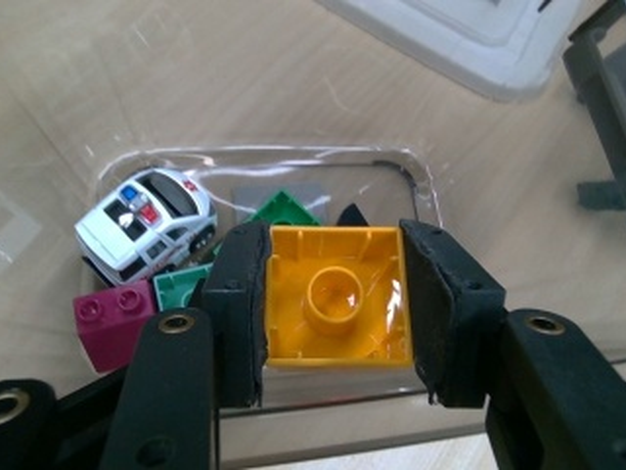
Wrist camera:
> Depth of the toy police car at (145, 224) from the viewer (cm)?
The camera is separated from the toy police car at (145, 224) by 18.2 centimeters.
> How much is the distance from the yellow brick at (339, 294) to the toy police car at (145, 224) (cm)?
A straight line from the yellow brick at (339, 294) to the toy police car at (145, 224) would be 11.5 centimeters long.
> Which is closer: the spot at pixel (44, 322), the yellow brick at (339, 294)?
Depth-wise, of the spot at pixel (44, 322) and the yellow brick at (339, 294), the nearer is the yellow brick at (339, 294).
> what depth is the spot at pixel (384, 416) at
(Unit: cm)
The distance from the camera to the spot at pixel (384, 416) is 21.5 centimeters.
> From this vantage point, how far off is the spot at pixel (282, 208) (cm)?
Measured from the camera, the spot at pixel (282, 208) is 21.3 centimeters away.
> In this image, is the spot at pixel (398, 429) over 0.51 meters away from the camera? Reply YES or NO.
NO
